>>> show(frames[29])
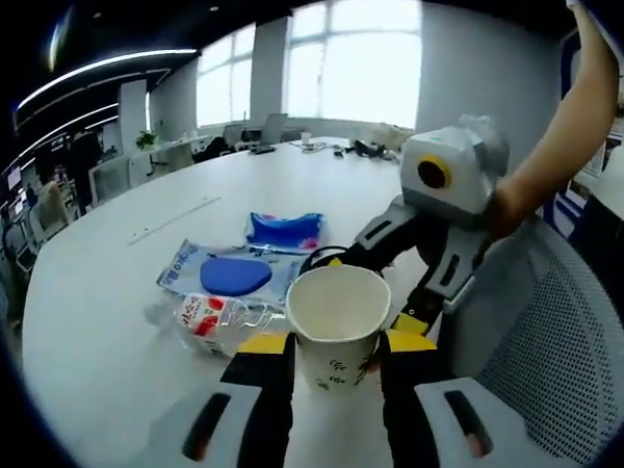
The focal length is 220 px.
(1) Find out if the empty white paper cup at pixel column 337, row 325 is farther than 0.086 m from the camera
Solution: Yep.
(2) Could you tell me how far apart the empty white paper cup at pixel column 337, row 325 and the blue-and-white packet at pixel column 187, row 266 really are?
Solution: About 0.26 m.
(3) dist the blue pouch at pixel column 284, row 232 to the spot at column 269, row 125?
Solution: About 2.16 m.
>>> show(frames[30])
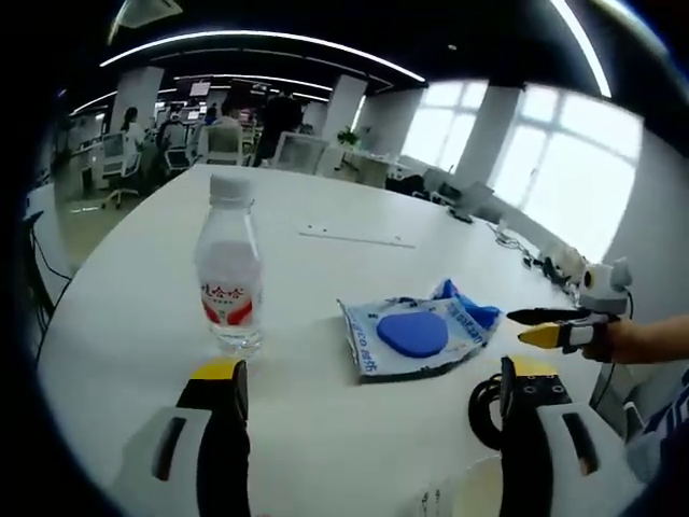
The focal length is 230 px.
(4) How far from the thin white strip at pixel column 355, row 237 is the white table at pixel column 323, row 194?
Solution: I'd say 0.31 m.
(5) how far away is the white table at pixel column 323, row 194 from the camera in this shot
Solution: About 0.74 m from the camera.
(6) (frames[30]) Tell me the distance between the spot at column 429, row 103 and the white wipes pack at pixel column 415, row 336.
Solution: Roughly 4.67 m.
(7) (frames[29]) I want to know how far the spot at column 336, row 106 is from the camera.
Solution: Roughly 2.27 m.
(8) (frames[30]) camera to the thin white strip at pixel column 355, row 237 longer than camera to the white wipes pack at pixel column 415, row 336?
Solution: Yep.
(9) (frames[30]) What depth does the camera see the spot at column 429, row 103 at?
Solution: Approximately 3.48 m.
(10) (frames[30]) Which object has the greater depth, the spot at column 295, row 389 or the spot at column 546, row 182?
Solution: The spot at column 546, row 182 is more distant.
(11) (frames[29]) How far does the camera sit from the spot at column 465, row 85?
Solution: 1.37 m from the camera.
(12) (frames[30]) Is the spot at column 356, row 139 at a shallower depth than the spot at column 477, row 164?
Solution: Nope.
